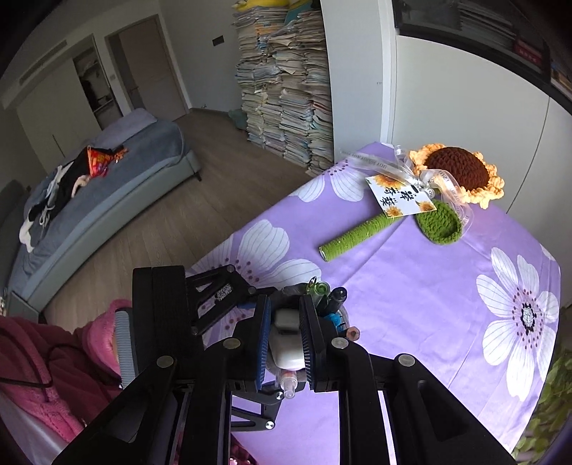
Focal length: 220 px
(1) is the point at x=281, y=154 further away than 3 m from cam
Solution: No.
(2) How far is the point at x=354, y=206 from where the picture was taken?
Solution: About 0.355 m.
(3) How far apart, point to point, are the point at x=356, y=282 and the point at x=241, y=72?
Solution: About 1.527 m.
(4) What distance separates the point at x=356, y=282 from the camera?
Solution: About 0.270 m.
